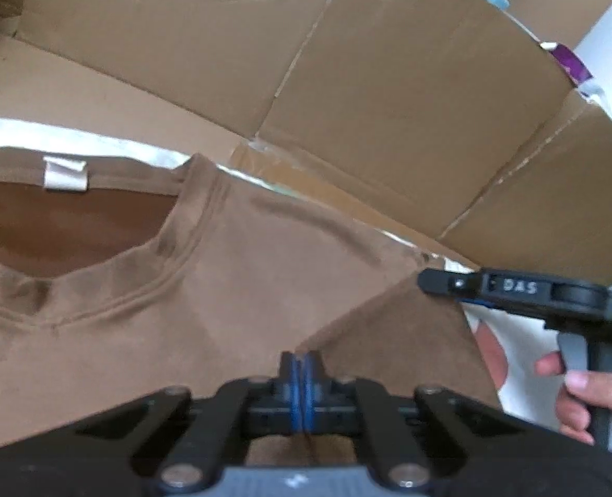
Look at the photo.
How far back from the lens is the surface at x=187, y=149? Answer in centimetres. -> approx. 29.1 centimetres
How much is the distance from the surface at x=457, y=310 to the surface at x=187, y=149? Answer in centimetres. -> approx. 24.5 centimetres
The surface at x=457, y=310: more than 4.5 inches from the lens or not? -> yes
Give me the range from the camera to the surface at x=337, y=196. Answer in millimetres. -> approx. 339 millimetres
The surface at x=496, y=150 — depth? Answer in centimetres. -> approx. 30.1 centimetres
